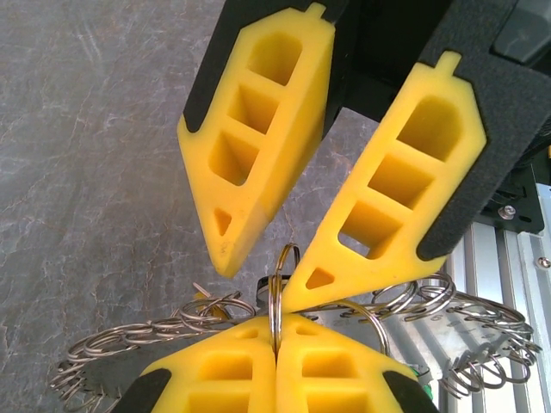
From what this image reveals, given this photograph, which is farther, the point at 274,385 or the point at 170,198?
the point at 170,198

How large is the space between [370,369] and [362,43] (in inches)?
3.47

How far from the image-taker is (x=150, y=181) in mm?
313

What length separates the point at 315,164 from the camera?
13.38 inches

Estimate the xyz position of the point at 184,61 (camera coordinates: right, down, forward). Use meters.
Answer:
(-0.110, -0.185, 0.428)

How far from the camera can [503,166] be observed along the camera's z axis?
64mm

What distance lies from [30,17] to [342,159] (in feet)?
1.539

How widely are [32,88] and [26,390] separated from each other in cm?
32.0

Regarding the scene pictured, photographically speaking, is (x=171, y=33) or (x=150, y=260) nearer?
(x=150, y=260)

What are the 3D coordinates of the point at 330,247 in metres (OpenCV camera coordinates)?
(0.013, 0.009, 0.074)

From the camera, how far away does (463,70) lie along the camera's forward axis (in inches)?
2.53

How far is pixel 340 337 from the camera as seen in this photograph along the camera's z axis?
3.04 inches

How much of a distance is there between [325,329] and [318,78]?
0.194ft

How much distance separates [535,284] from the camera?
279 mm

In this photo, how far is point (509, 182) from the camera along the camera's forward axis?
0.327 m

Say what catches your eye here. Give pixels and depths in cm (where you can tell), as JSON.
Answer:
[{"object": "keyring", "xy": [130, 338]}, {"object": "table", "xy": [87, 129], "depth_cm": 34.6}]

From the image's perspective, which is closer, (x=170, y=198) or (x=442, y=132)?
(x=442, y=132)

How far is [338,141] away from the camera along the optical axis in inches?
14.27
